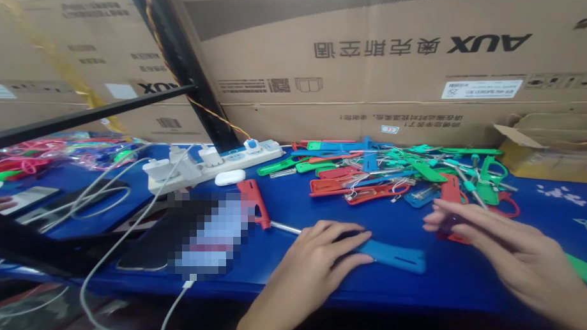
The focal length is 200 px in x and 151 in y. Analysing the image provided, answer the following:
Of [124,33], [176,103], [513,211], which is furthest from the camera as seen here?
[176,103]

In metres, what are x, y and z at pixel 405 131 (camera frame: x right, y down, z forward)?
(0.283, -0.109, 0.467)

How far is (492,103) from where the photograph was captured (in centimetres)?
35.1

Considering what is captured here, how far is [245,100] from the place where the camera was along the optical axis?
0.505 m

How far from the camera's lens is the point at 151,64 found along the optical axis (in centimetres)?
48.5

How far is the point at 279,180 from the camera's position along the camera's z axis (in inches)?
18.99

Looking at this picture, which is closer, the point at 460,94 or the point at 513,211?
the point at 513,211

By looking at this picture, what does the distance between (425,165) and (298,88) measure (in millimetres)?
357

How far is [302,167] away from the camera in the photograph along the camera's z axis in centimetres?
47.4

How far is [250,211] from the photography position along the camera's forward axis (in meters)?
0.389

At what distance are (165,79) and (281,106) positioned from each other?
0.287m

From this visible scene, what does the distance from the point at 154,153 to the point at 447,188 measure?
78.2 centimetres

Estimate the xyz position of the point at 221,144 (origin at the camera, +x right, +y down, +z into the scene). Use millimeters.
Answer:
(-201, -83, 637)

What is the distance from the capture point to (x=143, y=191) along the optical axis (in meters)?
0.533

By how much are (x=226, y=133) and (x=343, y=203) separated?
41.9cm

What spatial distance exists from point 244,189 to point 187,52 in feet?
1.294

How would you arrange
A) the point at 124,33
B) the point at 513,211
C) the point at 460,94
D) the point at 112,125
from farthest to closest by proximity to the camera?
1. the point at 112,125
2. the point at 124,33
3. the point at 460,94
4. the point at 513,211

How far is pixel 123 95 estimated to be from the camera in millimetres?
585

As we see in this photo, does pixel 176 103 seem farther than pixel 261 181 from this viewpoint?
Yes

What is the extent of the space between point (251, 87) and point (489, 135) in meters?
0.592

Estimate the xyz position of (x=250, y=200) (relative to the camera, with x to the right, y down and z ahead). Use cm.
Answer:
(-7.3, 8.1, 40.8)

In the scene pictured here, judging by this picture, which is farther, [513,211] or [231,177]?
[231,177]

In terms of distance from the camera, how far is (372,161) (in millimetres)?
437
